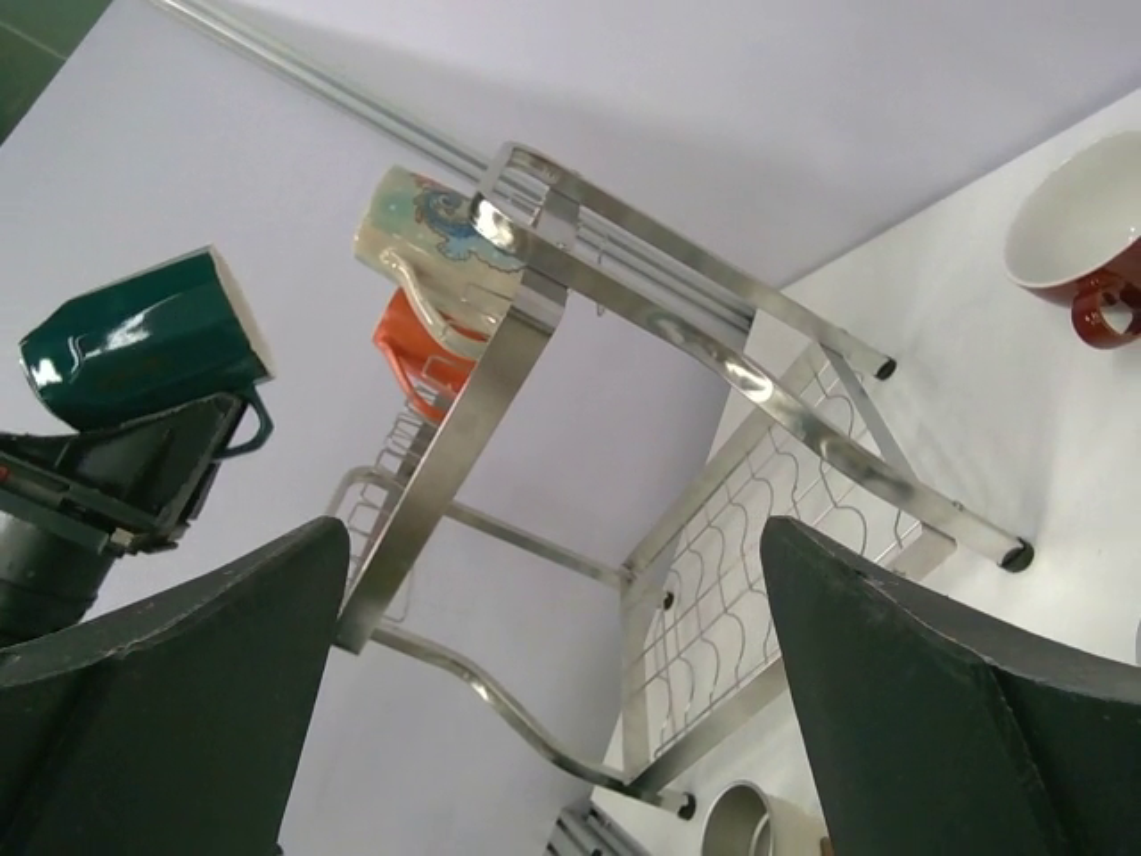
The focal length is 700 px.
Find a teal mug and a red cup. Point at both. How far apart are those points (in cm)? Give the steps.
Teal mug: at (164, 337), depth: about 37.0 cm
Red cup: at (1075, 230), depth: about 47.1 cm
Offset in the image plane: about 56.8 cm
Depth offset = 47.1 - 37.0 = 10.1 cm
Straight-line distance = sqrt(offset in the image plane^2 + depth offset^2) = sqrt(56.8^2 + 10.1^2) = 57.7 cm
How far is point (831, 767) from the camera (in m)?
0.112
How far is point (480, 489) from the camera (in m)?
0.892
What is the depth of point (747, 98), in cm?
70.4
